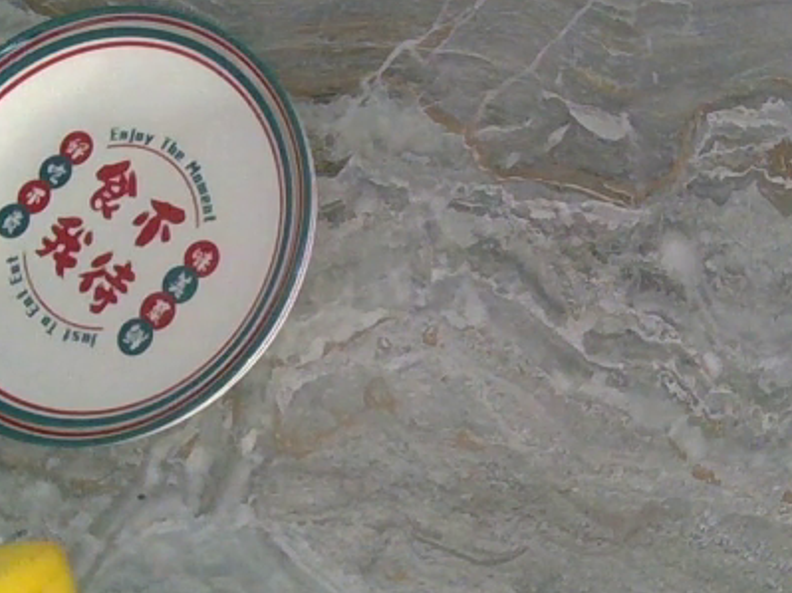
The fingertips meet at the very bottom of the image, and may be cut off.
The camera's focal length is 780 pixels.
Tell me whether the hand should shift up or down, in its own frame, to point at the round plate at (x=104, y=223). Go down.
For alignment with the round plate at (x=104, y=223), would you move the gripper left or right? It's left for the round plate at (x=104, y=223).
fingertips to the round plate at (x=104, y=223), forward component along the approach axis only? 10 in in the pointing direction.
